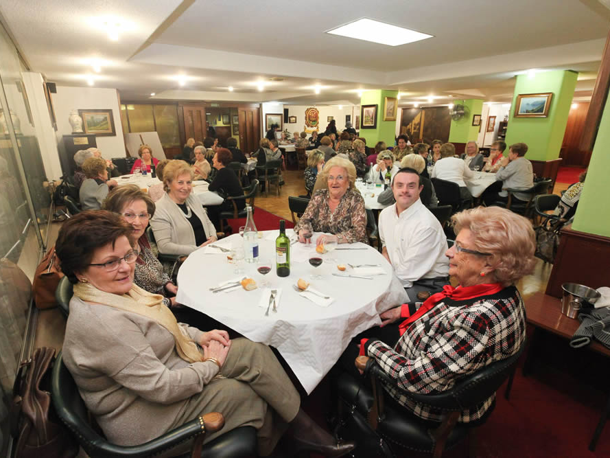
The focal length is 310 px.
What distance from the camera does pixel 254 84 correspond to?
27.8ft

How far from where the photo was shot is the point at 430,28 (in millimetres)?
4239

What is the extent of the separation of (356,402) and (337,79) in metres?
7.12

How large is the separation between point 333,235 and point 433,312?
1110mm

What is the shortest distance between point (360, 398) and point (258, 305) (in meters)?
0.64

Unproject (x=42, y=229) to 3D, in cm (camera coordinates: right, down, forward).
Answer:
(-290, 0, 333)

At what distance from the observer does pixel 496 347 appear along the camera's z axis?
3.82 ft

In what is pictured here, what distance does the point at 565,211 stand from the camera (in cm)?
353

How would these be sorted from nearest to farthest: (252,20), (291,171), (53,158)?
(252,20) < (53,158) < (291,171)

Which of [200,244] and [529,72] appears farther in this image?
[529,72]

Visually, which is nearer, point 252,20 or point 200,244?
point 200,244

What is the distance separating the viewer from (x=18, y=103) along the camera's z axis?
328 cm

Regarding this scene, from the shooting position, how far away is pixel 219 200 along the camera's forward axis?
158 inches

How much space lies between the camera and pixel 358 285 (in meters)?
1.78

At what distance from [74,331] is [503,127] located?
19.4 m

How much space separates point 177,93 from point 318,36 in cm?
800

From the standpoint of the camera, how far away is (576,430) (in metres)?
1.90

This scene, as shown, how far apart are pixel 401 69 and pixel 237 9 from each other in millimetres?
5461

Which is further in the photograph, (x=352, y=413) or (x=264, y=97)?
(x=264, y=97)

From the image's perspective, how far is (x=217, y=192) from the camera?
430 centimetres

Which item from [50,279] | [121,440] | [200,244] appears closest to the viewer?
[121,440]

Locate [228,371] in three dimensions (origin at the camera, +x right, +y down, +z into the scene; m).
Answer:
(-0.35, 0.65, 1.40)

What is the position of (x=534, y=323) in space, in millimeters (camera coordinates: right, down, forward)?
(1411, 580, 2000)
